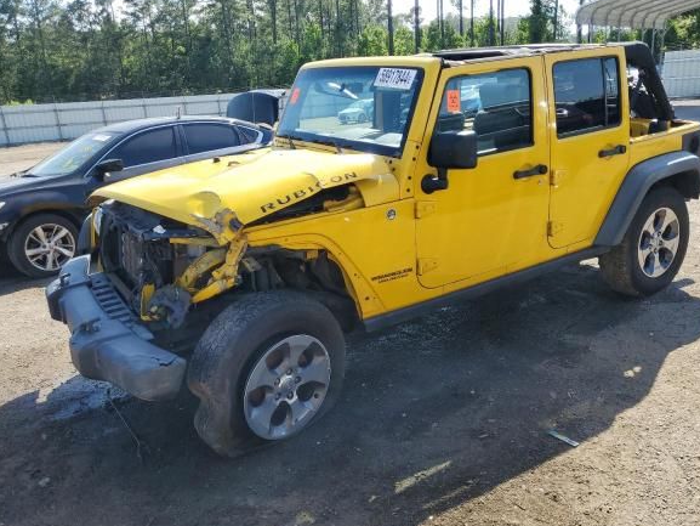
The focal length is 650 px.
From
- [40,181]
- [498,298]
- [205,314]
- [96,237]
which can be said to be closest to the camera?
[205,314]

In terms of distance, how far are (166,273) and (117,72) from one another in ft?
213

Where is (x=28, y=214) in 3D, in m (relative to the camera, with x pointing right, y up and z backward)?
(-3.52, 0.53, -7.17)

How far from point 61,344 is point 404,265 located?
3.16 meters

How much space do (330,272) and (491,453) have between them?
54.9 inches

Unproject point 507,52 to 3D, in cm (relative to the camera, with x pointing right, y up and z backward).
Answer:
(109, 146, -445)

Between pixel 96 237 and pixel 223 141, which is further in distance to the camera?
pixel 223 141

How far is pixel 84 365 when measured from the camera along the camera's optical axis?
3.45 metres

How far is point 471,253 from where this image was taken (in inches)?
168

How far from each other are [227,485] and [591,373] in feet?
8.19

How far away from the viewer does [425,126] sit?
152 inches

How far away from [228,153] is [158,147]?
0.83 m

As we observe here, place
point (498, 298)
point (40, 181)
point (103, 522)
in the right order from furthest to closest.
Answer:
1. point (40, 181)
2. point (498, 298)
3. point (103, 522)

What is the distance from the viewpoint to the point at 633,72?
5928mm

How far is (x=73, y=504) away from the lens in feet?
11.0

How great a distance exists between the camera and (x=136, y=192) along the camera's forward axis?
12.8 feet

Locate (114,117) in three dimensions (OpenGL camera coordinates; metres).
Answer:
(-10.16, 6.29, -28.10)

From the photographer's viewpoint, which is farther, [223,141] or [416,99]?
[223,141]

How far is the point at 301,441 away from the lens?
3.76m

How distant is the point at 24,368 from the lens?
16.4 feet

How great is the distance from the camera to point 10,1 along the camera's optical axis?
64.0 m

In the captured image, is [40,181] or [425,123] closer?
[425,123]

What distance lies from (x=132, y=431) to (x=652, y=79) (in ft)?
16.9
